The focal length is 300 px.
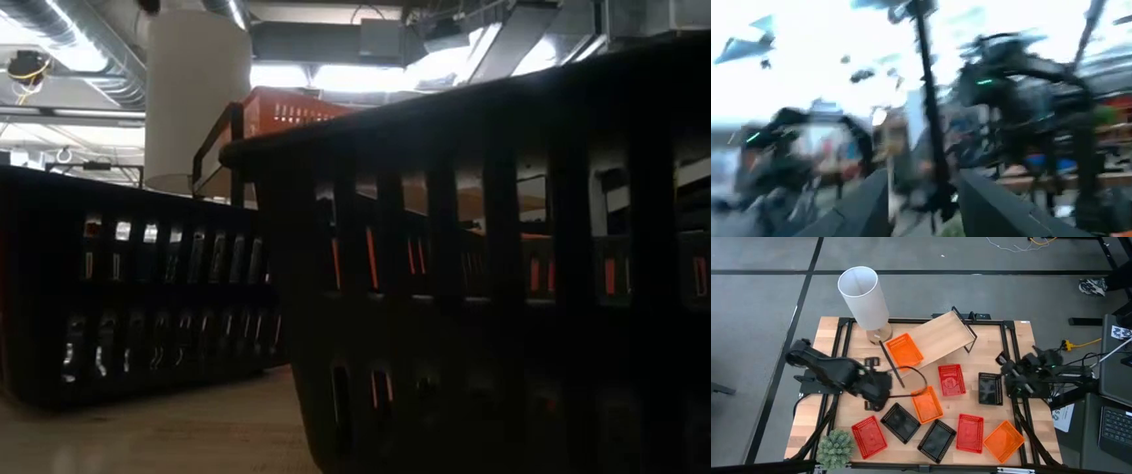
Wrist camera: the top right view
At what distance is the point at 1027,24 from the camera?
3992mm

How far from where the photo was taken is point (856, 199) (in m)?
0.077

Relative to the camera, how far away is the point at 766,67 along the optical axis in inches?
141.84

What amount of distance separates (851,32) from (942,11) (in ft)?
4.063

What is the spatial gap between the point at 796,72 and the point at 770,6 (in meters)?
0.839

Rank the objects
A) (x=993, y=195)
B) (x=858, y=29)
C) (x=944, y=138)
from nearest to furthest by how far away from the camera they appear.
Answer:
(x=993, y=195) < (x=944, y=138) < (x=858, y=29)

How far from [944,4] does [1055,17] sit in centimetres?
141.1

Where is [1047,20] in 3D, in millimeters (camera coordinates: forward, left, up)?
(3954, -1604, 1247)

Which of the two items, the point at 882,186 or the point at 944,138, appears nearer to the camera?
the point at 882,186

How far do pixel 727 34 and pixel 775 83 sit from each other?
750mm

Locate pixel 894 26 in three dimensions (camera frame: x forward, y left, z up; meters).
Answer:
(4.157, 0.379, 1.264)

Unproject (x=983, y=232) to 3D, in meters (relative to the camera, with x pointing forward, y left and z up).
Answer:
(0.084, -0.017, -0.033)

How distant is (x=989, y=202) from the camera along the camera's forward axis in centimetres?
8.0

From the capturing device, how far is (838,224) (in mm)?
64

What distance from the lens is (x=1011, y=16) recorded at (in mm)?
3994

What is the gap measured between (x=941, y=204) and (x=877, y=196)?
0.768 meters

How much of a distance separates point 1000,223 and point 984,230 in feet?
0.035

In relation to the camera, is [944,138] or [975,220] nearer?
[975,220]

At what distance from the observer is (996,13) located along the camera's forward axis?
4.008 metres

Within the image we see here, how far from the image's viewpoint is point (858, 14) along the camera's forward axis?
3.972 meters

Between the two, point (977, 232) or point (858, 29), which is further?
point (858, 29)

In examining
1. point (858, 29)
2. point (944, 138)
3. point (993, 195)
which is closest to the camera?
point (993, 195)

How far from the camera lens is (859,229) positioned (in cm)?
6.2
